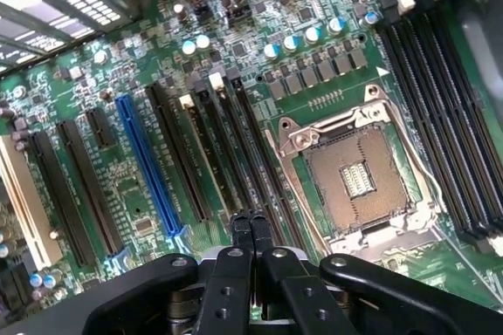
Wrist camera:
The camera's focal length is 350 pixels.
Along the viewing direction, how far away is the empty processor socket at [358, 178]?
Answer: 0.211 meters
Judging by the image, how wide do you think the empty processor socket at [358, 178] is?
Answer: 0.048 meters
